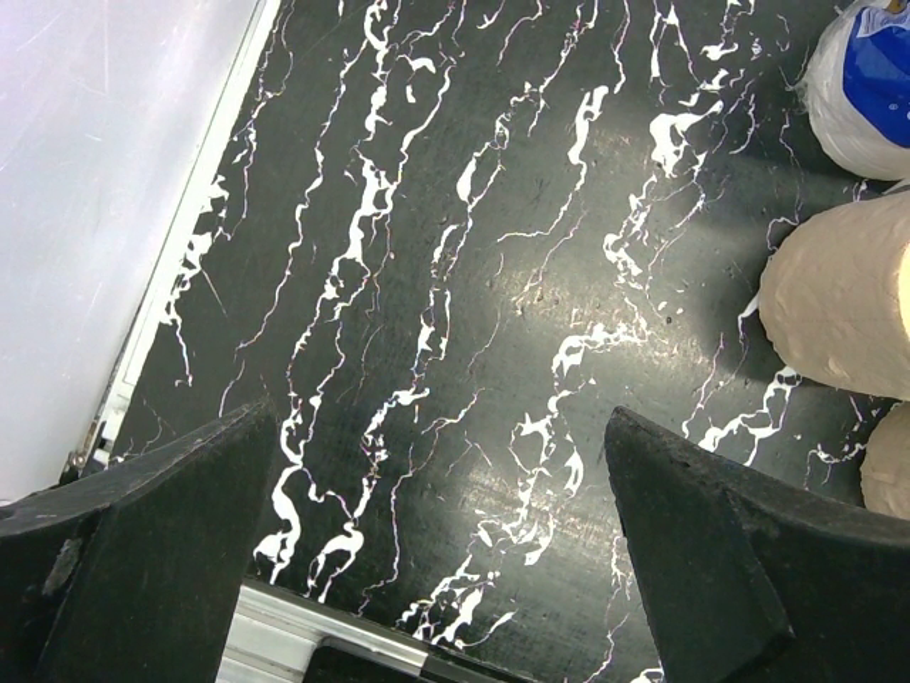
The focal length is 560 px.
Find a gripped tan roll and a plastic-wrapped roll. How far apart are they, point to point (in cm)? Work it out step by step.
Gripped tan roll: pixel (835, 283), depth ≈ 28.2 cm
Plastic-wrapped roll: pixel (855, 86), depth ≈ 28.9 cm
Difference in the image plane ≈ 10.5 cm
Depth difference = 28.9 − 28.2 = 0.7 cm
Total distance = √(difference in the image plane² + depth difference²) = √(10.5² + 0.7²) = 10.5 cm
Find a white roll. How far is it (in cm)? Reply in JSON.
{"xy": [850, 141], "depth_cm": 31.8}
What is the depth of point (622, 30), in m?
0.347
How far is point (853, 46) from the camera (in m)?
0.286
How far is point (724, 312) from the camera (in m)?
0.351
